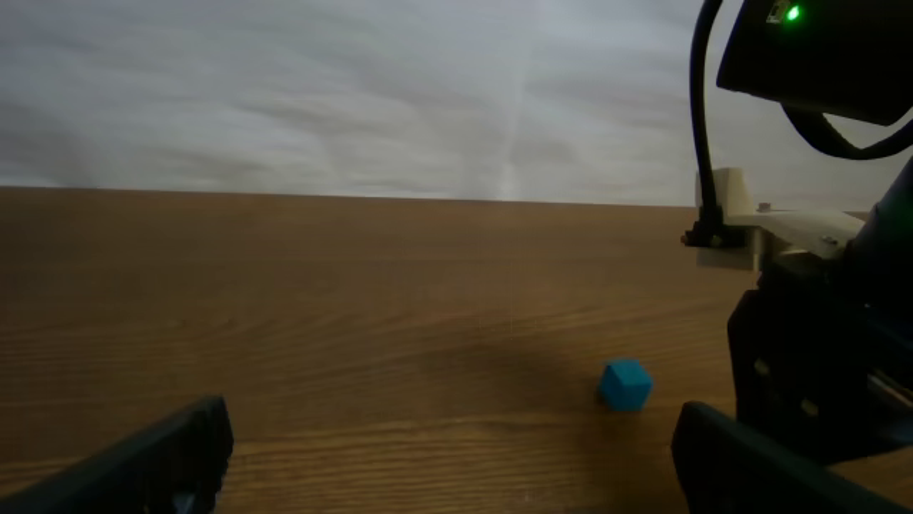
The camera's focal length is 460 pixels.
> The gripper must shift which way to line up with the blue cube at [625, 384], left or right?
right
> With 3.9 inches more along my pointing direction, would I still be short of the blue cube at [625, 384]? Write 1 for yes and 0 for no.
1
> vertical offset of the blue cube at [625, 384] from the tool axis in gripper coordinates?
6.4 inches down
